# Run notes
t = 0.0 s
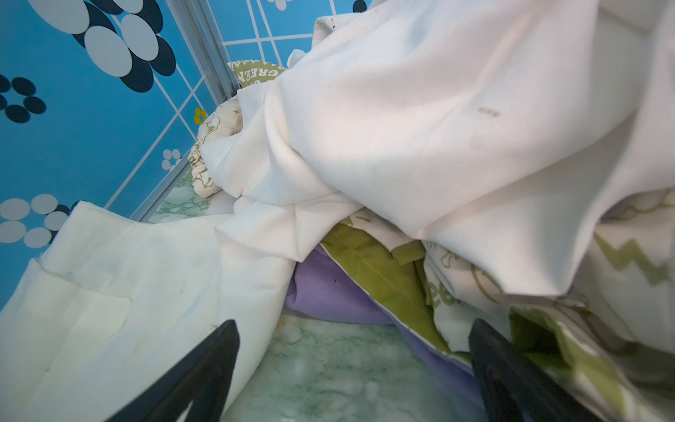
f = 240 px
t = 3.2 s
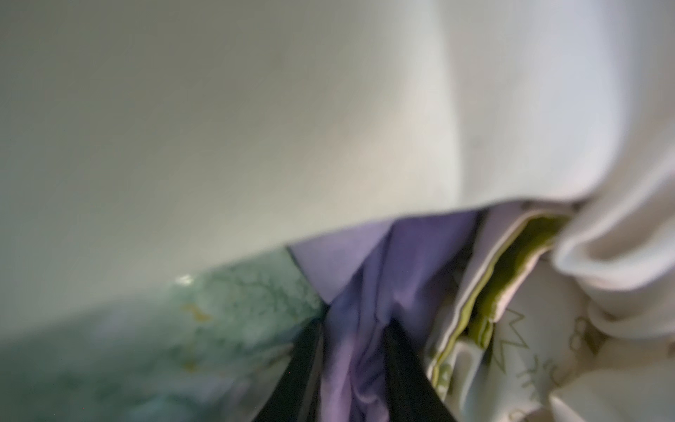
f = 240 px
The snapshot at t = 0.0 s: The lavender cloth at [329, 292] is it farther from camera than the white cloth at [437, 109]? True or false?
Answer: true
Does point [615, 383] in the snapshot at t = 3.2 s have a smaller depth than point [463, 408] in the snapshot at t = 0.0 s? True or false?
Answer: true
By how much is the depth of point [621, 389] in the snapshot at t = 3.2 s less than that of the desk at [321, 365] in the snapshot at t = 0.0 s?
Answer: 3.1 in
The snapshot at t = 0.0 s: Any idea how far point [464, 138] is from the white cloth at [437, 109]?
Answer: 0.6 in
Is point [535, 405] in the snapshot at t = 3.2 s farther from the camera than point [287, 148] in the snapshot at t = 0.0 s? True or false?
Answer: false
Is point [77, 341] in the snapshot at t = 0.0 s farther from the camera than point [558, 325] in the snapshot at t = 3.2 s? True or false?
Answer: true
